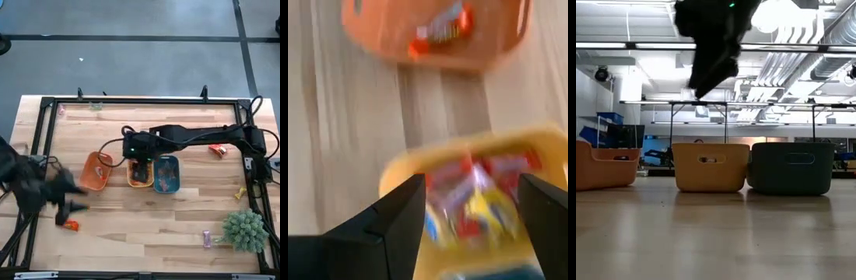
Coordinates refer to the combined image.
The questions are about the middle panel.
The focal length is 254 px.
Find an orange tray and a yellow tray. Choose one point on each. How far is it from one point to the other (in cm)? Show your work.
Orange tray: at (376, 39), depth ≈ 26.5 cm
Yellow tray: at (563, 156), depth ≈ 20.6 cm
Difference across the image ≈ 20.8 cm
Depth difference = 26.5 − 20.6 = 5.9 cm
Distance = √(difference across the image² + depth difference²) = √(20.8² + 5.9²) = 21.6 cm
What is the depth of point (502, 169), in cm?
23.4
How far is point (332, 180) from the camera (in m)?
0.257
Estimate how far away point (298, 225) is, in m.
0.254
